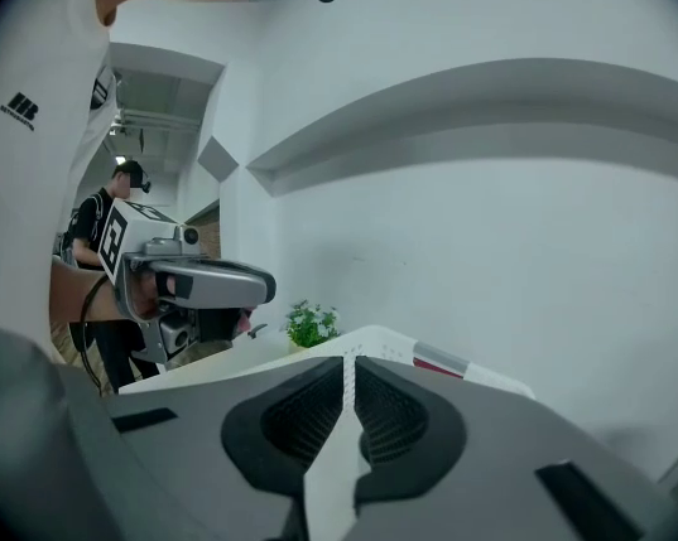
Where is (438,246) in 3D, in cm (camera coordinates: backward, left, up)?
(-50.9, -28.7, 6.9)

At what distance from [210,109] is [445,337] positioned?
1623mm

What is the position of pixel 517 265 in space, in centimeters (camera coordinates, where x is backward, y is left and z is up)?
(-37.4, -44.9, 1.1)

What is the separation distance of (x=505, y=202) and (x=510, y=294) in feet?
0.789

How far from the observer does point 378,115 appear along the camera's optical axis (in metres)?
0.492

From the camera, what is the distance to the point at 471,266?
0.453 meters

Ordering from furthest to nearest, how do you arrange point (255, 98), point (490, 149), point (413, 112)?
point (255, 98) > point (413, 112) > point (490, 149)

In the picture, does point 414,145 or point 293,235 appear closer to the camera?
point 414,145

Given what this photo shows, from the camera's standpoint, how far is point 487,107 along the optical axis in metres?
0.331

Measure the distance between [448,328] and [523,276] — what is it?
0.253 meters

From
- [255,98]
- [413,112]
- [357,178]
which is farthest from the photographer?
[255,98]

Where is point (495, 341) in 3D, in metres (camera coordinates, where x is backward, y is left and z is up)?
(-0.417, -0.427, -0.198)

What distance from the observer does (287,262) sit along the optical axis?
1.006 m

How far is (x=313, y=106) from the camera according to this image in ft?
1.774

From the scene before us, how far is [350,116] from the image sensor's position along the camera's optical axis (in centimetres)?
51.0

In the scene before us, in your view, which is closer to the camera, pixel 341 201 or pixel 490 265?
pixel 490 265

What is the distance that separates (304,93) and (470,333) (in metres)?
0.990

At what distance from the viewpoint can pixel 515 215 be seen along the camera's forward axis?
363 millimetres

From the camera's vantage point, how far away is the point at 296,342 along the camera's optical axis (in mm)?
527

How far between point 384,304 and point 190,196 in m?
3.102

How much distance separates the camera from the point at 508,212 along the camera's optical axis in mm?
375

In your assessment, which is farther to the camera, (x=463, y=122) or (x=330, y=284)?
(x=330, y=284)

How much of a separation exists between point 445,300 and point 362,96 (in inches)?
24.67
